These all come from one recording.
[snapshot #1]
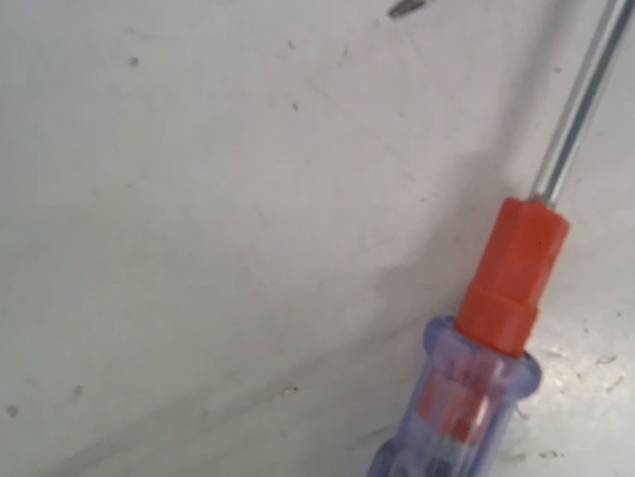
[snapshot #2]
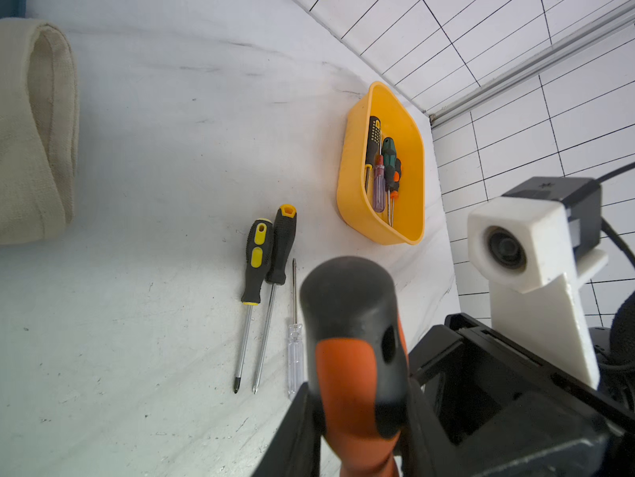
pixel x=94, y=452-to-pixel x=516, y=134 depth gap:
40.5 centimetres.
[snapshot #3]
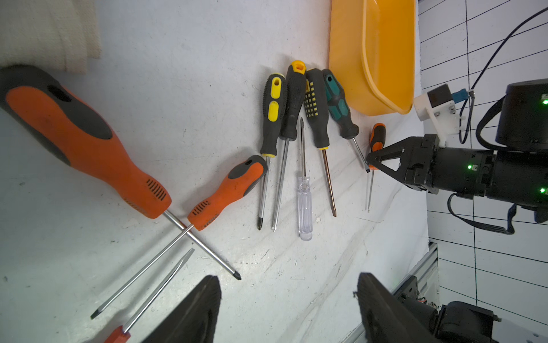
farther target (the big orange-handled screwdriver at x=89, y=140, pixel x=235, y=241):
Pixel x=235, y=241.
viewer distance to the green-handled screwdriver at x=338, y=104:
26.2 centimetres.
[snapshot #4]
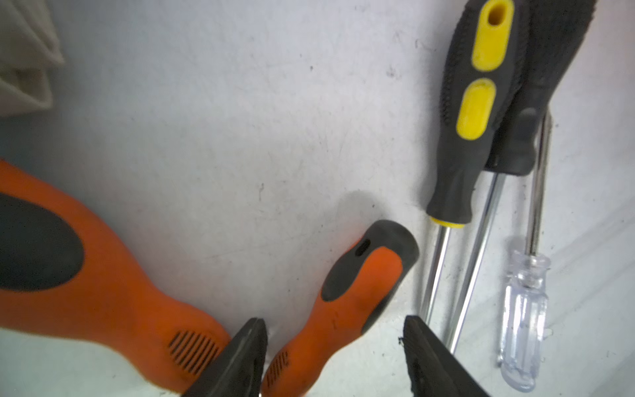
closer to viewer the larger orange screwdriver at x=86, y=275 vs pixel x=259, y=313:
The larger orange screwdriver at x=86, y=275.
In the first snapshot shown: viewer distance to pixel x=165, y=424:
8.9 centimetres.
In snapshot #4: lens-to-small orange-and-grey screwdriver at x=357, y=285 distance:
8.1 centimetres.
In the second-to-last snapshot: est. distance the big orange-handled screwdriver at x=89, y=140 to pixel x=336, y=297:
33.4 centimetres.
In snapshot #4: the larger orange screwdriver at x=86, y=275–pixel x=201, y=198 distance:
3.5 centimetres.
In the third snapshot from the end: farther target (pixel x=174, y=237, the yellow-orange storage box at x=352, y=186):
The yellow-orange storage box at x=352, y=186.
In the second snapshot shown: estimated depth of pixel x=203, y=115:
29.3 centimetres.
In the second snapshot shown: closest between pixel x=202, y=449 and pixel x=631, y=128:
Pixel x=202, y=449.
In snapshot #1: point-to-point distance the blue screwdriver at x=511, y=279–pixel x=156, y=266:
5.7 centimetres.
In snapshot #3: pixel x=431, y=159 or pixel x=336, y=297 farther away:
Pixel x=336, y=297.
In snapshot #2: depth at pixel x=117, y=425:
20.8 centimetres.
